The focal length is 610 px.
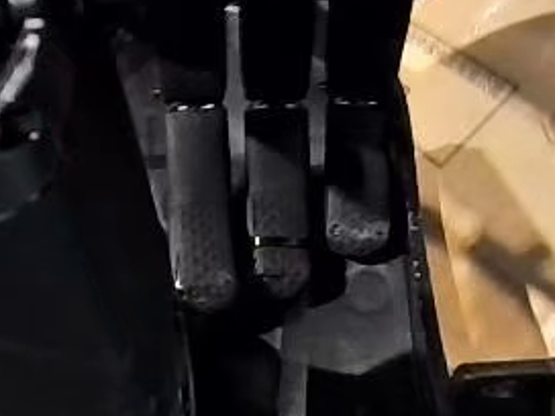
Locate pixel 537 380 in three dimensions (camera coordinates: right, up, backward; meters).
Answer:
(0.029, -0.019, -0.076)

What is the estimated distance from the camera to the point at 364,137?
0.112 metres

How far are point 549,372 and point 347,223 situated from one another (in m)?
0.040

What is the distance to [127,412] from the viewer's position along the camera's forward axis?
7.2cm

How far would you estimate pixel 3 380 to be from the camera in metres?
0.068

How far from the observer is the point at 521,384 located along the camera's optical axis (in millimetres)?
76

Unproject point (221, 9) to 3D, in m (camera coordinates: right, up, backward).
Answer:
(-0.009, 0.033, -0.098)

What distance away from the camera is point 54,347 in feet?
0.220

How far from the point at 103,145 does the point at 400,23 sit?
0.205 ft

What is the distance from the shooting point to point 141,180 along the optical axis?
0.071 meters

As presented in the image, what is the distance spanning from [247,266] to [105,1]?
53 mm

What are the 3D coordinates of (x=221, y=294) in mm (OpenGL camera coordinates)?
(-9, -14, -100)

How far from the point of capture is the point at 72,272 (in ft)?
0.205

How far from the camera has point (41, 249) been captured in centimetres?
6.0

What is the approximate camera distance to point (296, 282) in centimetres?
10.4
